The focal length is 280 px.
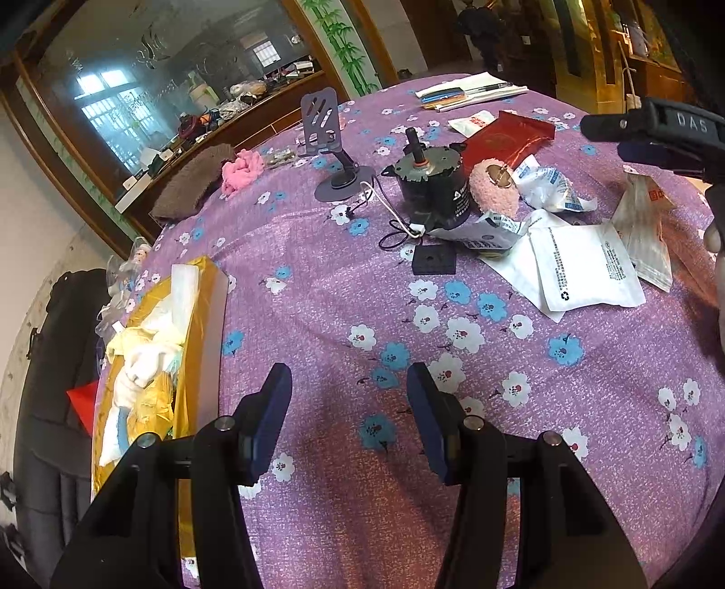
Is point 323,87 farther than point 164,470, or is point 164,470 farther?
point 323,87

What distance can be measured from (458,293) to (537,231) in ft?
0.25

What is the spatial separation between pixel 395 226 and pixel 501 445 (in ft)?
0.69

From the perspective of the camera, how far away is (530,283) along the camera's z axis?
15.5 centimetres

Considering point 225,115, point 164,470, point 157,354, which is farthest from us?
point 225,115

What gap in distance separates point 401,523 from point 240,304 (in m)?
0.23

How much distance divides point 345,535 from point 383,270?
0.610ft

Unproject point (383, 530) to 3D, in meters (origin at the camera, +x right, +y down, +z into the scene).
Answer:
(0.018, 0.122, 0.108)

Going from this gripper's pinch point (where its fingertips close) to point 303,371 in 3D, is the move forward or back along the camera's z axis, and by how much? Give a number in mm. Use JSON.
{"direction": "forward", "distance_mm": 60}

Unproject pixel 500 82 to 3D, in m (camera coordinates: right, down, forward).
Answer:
(0.302, -0.427, 0.365)

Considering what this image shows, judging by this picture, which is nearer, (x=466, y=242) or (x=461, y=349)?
(x=461, y=349)

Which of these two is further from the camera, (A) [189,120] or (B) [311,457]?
(A) [189,120]

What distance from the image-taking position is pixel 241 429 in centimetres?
7.2

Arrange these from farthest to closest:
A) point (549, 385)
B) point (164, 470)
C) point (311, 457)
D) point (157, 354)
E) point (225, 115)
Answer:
point (225, 115), point (157, 354), point (311, 457), point (549, 385), point (164, 470)

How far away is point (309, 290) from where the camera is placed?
0.748ft

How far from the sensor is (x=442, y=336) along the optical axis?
16.6cm

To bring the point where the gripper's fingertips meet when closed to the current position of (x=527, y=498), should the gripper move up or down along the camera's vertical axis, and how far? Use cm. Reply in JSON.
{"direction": "down", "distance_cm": 2.1}

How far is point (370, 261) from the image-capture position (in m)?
0.22

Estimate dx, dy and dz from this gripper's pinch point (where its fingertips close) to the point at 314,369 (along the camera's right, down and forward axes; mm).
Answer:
(-23, 14, 57)

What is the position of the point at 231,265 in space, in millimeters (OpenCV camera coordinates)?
(-135, -38, 303)

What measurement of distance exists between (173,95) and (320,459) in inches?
60.99

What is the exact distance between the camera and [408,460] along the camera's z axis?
5.10 inches

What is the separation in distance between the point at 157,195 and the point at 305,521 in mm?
1420

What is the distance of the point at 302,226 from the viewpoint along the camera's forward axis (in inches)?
11.25

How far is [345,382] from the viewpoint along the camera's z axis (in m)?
0.17

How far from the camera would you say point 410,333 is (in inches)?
6.97

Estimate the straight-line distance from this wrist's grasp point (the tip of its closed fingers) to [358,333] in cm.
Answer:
6.1
